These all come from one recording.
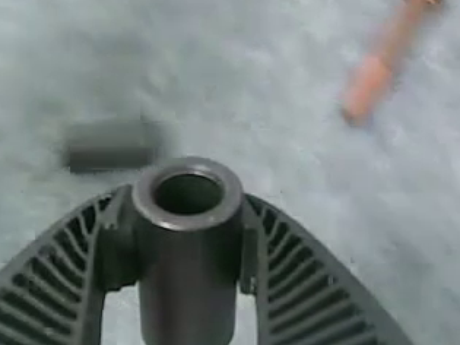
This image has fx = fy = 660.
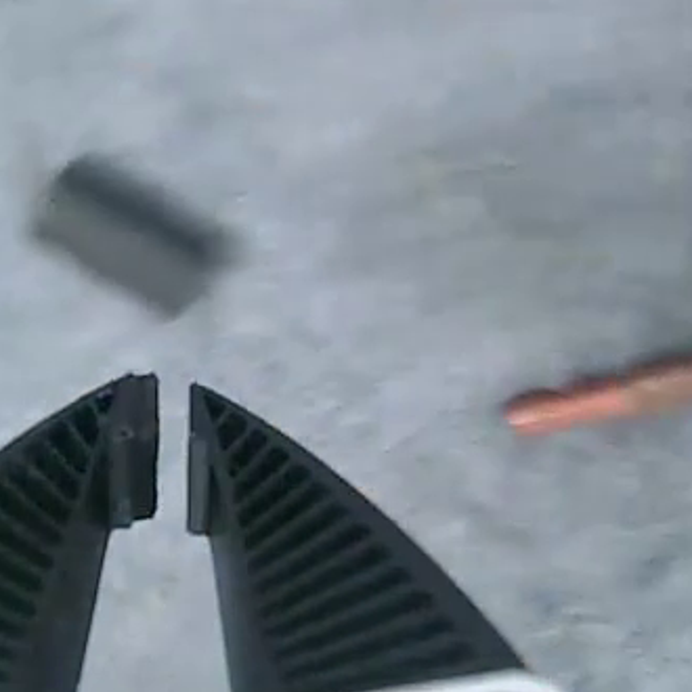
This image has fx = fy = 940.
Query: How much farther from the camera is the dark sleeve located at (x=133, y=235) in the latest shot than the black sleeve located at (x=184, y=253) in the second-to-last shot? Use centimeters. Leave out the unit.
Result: 7.6
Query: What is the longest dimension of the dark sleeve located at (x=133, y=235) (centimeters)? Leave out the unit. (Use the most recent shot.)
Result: 4.0
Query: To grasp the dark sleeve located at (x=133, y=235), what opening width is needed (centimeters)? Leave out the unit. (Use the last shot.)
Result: 2.4
